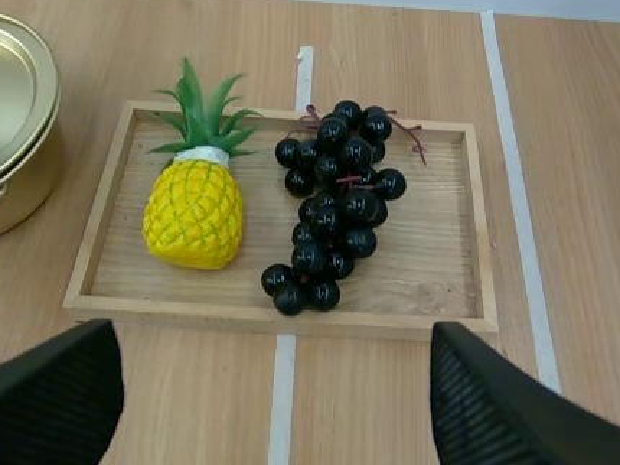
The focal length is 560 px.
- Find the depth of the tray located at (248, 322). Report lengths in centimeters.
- 34.5 cm
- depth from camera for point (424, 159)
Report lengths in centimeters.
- 40.1 cm
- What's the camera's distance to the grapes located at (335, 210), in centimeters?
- 33.5 cm
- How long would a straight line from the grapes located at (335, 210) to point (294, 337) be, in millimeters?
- 86 mm
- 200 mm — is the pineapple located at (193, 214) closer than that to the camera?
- no
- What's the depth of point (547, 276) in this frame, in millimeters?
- 379 mm
